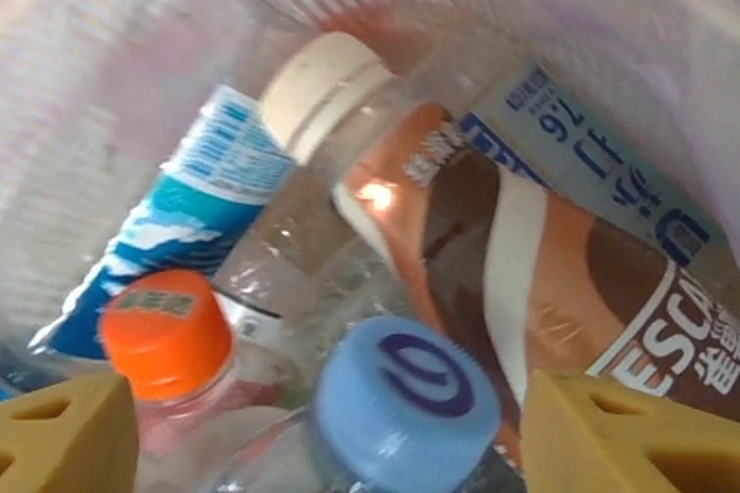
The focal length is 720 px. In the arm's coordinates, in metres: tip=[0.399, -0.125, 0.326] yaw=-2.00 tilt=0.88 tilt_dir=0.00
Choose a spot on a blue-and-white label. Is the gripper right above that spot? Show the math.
Blue-and-white label: at (187, 209)
Where the gripper would land: (408, 403)
Offset right in the image ≈ -0.073 m
Offset up in the image ≈ 0.048 m
Image right, in the arm's axes = (cos(yaw), sin(yaw)) = (cos(-2.00), sin(-2.00)) = (-0.416, -0.909)
Image up, in the arm's axes = (-sin(yaw), cos(yaw)) = (0.909, -0.416)
Move = offset right · image right + offset up · image up = -0.073 · (-0.416, -0.909) + 0.048 · (0.909, -0.416) = (0.074, 0.046) m
Goal = tip + move = (0.399, -0.125) + (0.074, 0.046) = (0.473, -0.079) m
Distance to move = √(0.074² + 0.046²) = 0.087 m
Lined up (within 0.02 m)? 0.087 ≥ 0.02, so no
